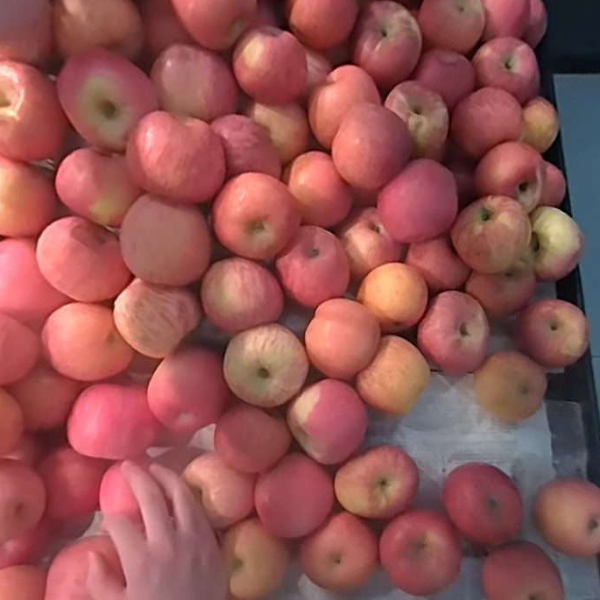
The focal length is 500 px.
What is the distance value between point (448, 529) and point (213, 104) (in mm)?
460

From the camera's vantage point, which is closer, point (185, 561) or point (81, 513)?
point (185, 561)

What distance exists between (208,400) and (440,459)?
248 millimetres

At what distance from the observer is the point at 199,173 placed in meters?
0.454

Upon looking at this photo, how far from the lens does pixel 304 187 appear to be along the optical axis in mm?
514

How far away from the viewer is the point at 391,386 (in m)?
0.473

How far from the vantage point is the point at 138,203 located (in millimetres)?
474

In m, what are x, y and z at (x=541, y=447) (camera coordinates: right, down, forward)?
(0.258, 0.157, 0.498)

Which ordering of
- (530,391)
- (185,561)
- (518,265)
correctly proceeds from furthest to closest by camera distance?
(518,265) > (530,391) > (185,561)

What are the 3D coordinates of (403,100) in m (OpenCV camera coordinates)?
(0.106, -0.198, 0.522)

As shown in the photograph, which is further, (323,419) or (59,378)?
(59,378)

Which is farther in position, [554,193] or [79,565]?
[554,193]

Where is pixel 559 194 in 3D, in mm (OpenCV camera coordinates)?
(306, -123, 577)

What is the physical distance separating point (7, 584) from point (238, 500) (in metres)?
0.218

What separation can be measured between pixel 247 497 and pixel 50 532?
8.38 inches

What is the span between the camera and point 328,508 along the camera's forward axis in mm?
478

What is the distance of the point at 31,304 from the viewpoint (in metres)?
0.496

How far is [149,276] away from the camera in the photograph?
474mm

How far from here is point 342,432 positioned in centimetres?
45.8

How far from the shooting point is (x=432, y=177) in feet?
1.588

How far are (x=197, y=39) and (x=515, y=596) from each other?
1.874 ft

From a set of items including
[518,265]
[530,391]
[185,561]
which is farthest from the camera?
[518,265]

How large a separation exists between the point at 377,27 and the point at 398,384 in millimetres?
375
